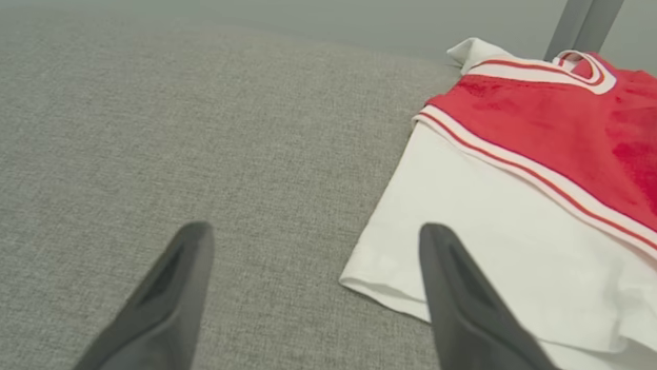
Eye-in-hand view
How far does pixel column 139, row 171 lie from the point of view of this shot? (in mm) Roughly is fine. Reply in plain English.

232 mm.

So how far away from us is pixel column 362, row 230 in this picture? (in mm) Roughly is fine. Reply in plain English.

Looks like 222 mm.

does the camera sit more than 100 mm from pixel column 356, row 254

Yep.

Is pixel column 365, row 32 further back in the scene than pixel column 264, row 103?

Yep.

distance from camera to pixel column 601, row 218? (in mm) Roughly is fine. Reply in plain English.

It's 243 mm away.

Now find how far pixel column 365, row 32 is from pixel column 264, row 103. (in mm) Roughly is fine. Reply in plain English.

The distance is about 454 mm.

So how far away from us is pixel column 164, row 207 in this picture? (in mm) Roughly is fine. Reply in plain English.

Depth: 216 mm.

